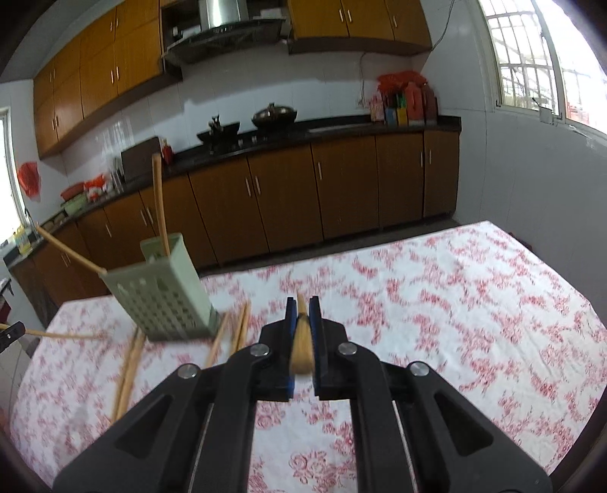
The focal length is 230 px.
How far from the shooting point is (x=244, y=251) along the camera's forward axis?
5.039ft

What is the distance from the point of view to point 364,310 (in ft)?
1.01

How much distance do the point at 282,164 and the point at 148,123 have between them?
4.266ft

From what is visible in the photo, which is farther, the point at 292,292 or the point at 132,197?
the point at 132,197

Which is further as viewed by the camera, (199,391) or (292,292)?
(292,292)

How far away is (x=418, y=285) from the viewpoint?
12.92 inches

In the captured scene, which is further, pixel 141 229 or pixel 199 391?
pixel 141 229

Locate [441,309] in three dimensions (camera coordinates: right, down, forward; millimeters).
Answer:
(195, 87, 277)

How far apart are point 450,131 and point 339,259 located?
1583 mm

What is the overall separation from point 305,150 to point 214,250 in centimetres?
87.0

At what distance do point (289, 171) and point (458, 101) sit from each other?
137.5 centimetres

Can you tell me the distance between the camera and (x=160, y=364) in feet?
0.84

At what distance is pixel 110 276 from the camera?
0.22 meters

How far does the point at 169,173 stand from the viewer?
120.3 centimetres

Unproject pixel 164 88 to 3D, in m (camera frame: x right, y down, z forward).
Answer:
(-1.126, -1.294, 1.319)

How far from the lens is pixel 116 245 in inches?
52.21

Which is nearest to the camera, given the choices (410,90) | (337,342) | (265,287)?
(337,342)

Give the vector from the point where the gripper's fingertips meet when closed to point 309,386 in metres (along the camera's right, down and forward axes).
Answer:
(0.006, 0.115, 0.092)

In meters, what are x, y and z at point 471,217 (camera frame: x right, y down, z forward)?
(1.303, -0.234, 1.442)

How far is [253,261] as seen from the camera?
1.59 m

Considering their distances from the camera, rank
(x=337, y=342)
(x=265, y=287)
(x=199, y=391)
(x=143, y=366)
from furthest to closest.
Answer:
(x=265, y=287)
(x=143, y=366)
(x=337, y=342)
(x=199, y=391)

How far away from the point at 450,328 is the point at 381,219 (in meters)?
1.40

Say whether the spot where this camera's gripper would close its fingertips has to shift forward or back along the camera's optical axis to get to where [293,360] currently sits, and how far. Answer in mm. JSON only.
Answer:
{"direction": "back", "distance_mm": 51}

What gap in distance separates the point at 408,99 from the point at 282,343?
1.87 m

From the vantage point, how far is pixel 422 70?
4.478 ft

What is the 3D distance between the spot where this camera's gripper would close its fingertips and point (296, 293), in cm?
23.4

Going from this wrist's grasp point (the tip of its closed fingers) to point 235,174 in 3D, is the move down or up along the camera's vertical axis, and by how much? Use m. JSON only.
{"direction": "up", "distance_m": 0.461}
